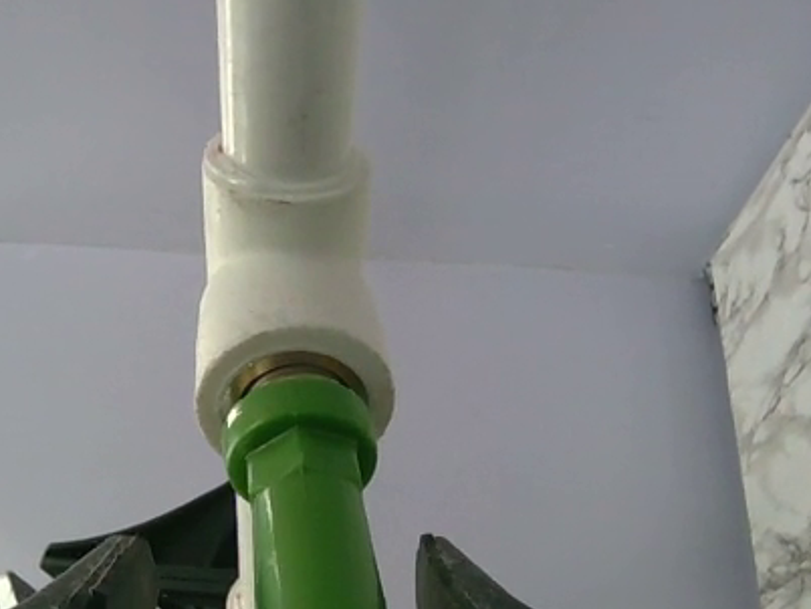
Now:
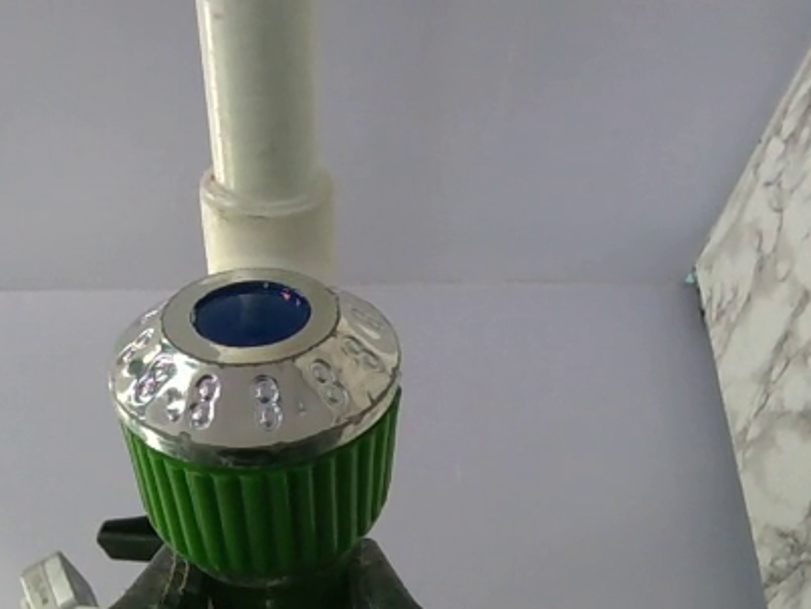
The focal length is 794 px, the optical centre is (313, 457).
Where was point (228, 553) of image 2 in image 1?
moved
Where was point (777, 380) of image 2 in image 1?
[790, 383]
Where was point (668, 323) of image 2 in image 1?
[678, 319]
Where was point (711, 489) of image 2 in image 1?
[711, 490]
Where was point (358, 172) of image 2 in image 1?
[374, 142]
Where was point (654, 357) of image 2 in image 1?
[662, 353]
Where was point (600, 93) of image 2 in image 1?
[631, 75]
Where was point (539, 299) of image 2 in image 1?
[549, 286]
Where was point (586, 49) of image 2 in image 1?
[621, 27]
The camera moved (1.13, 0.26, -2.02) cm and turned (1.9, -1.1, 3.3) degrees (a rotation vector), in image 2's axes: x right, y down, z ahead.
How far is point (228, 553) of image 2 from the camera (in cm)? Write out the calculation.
Same point in image 1: it moved, so can't triangulate
Depth by eye: about 9.9 cm
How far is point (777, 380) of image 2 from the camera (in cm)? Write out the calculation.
Same point in image 1: (790, 383)
Lens distortion: small
Corrected for the turn = (790, 383) rotated by (-1.9, 1.1, -3.3) degrees = (805, 381)
Disparity in x = 805 - 777 = 28 px
Pixels from centre = 805 - 313 = 492 px
Depth = (focal length * move right - pixels from centre * move ahead) / disparity = (794 * 1.13 - 492 * (-2.02)) / 28 = (897.22 - (-993.84)) / 28 = 1891.06 / 28 = 67.5 cm
